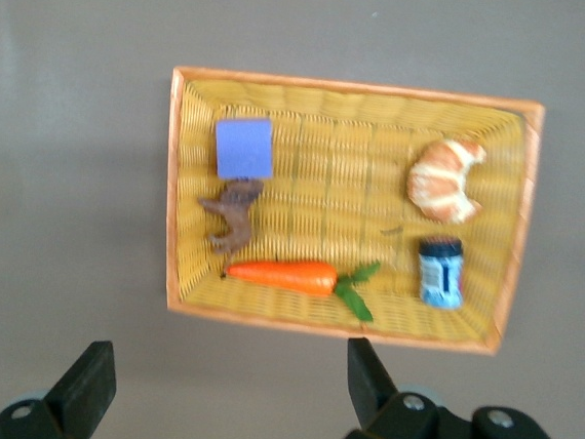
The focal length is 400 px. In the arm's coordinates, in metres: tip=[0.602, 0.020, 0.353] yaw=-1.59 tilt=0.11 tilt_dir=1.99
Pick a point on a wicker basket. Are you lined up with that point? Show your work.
Wicker basket: at (349, 140)
Going straight down, the gripper lands at: (276, 203)
Error right in the image ~ 0.090 m
Error up in the image ~ 0.079 m
Image right, in the arm's axes = (cos(yaw), sin(yaw)) = (cos(-1.59), sin(-1.59)) = (-0.019, -1.000)
Image up, in the arm's axes = (-sin(yaw), cos(yaw)) = (1.000, -0.019)
Move = error right * image right + error up * image up = 0.090 * (-0.019, -1.000) + 0.079 * (1.000, -0.019) = (0.077, -0.092) m
New position = tip + move = (0.602, 0.020) + (0.077, -0.092) = (0.679, -0.072) m
Distance to move = sqrt(0.077**2 + (-0.092)**2) = 0.120 m
Lined up (within 0.02 m)? 0.120 >= 0.02, so no
